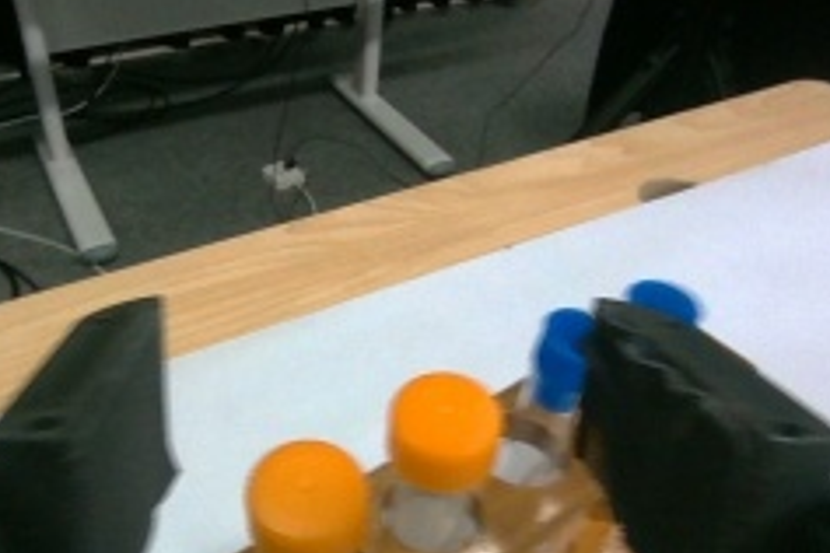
**Moving the orange-capped tube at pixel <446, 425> horizontally to reach the orange cap at pixel <306, 484>: right or left?**
left

**Is the gripper opening of 4.2 cm too narrow to fit around the orange-capped tube?**
No.

